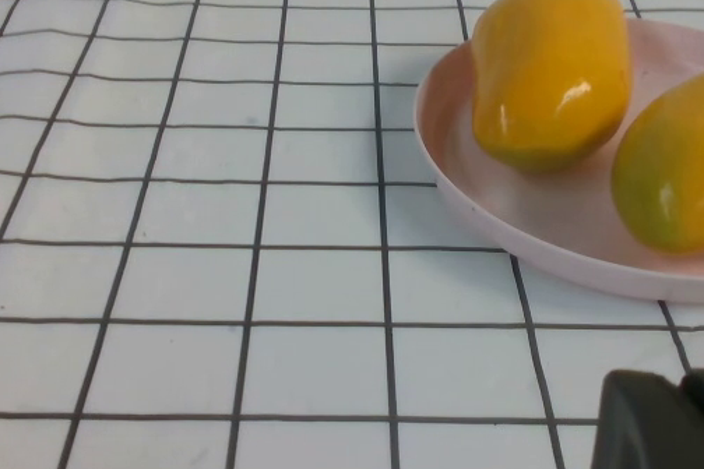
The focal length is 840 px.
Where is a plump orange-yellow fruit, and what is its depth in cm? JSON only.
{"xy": [549, 45], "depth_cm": 30.9}
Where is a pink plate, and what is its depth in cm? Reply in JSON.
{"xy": [559, 222], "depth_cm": 31.7}
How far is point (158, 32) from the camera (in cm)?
43.3
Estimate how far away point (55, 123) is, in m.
0.370
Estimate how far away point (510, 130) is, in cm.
30.8
